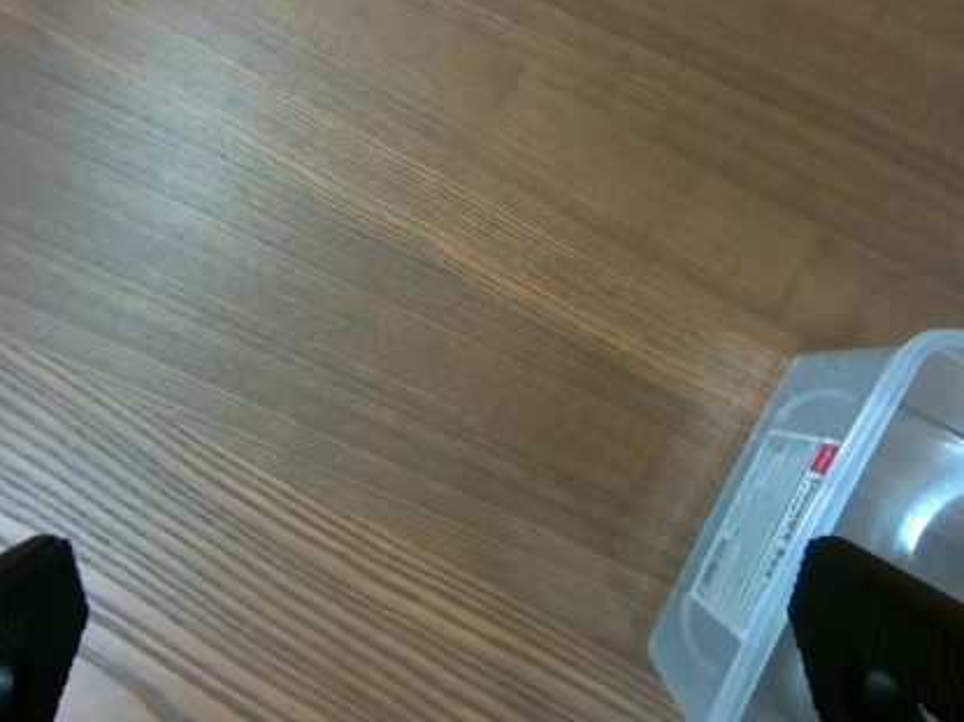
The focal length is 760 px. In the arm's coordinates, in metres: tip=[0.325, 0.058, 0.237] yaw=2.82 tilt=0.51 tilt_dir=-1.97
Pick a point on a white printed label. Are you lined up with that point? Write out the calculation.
White printed label: pixel (793, 463)
Spot straight below the gripper: (417, 406)
Gap right in the image: about 0.152 m
Gap up in the image: about -0.018 m
Image right, in the arm's axes = (cos(yaw), sin(yaw)) = (cos(2.82), sin(2.82)) = (-0.949, 0.316)
Image up, in the arm's axes = (-sin(yaw), cos(yaw)) = (-0.316, -0.949)
Move = gap right * image right + gap up * image up = 0.152 * (-0.949, 0.316) + (-0.018) * (-0.316, -0.949) = (-0.139, 0.065) m
Goal = tip + move = (0.325, 0.058) + (-0.139, 0.065) = (0.186, 0.123) m
Distance to move = sqrt((-0.139)^2 + 0.065^2) = 0.153 m
Lined up (within 0.02 m)? 0.153 >= 0.02, so no
